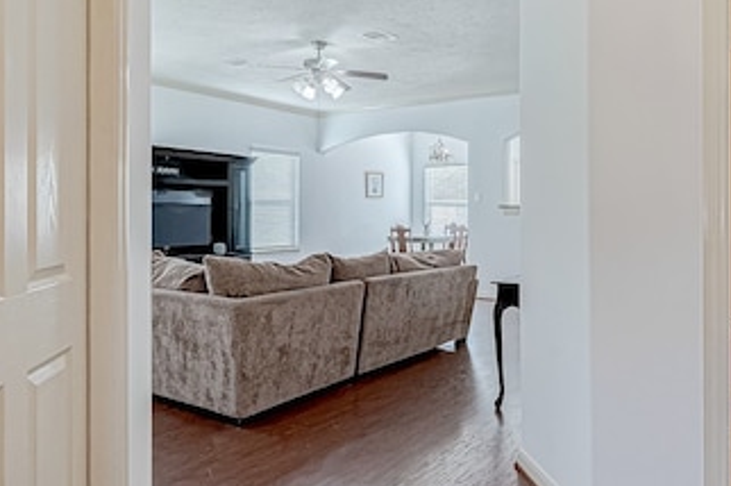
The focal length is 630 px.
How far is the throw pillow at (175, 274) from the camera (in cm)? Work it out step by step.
Edge pixels: (151, 269), (204, 275)
Real span ≈ 30.7 cm
Apparent span = sqrt((204 - 151)^2 + (275 - 269)^2) = 53 px
Distance from the camera = focal length * real span / apparent span = 630 * 30.7 / 53 = 364.9 cm
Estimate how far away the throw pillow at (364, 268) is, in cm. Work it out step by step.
Edge pixels: (331, 270), (391, 264)
Real span ≈ 38.5 cm
Apparent span = sqrt((391 - 331)^2 + (270 - 264)^2) = 60 px
Distance from the camera = focal length * real span / apparent span = 630 * 38.5 / 60 = 404.2 cm
